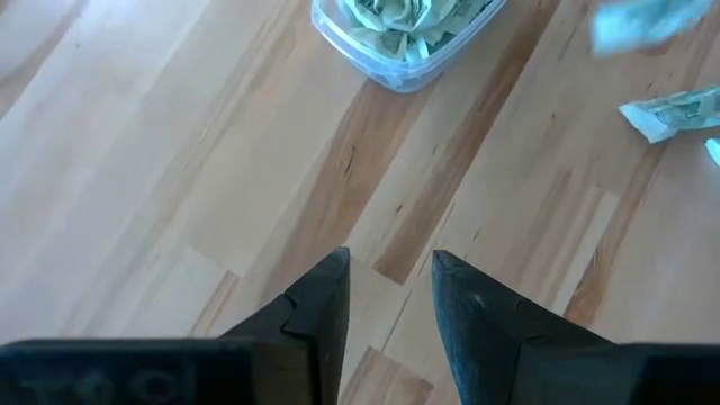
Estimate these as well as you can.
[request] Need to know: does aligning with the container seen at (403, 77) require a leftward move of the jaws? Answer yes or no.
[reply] no
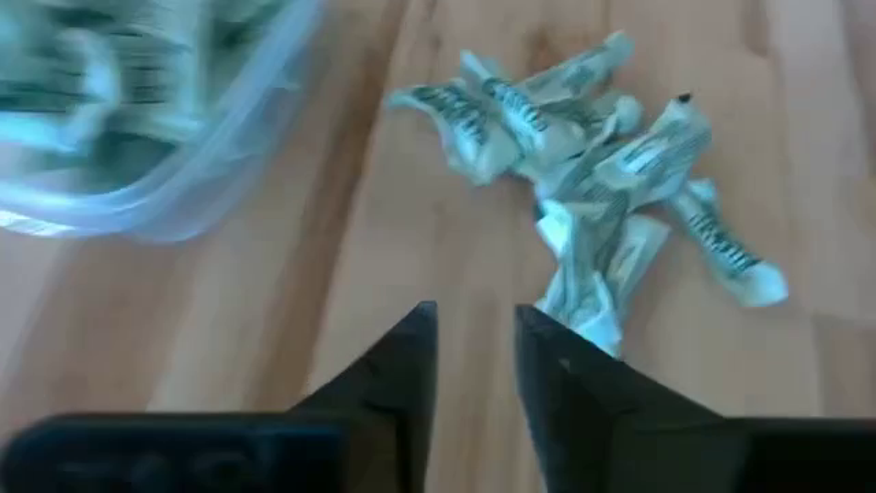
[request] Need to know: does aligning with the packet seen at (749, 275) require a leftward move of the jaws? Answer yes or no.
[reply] no
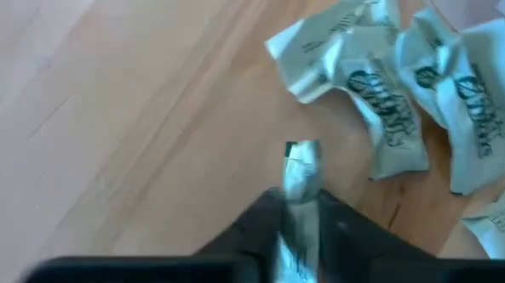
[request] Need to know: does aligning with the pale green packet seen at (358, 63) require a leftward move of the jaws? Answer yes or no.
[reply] no
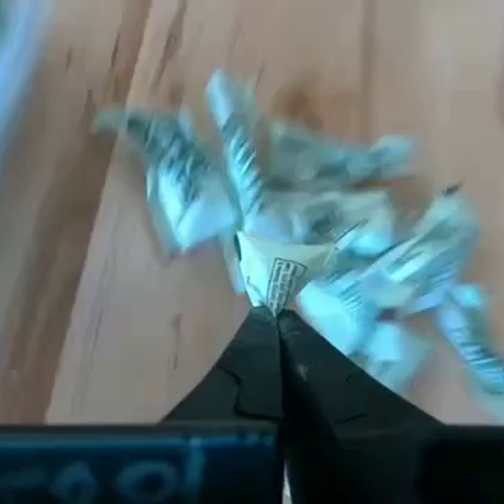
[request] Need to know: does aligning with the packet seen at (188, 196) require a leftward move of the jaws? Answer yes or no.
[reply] yes
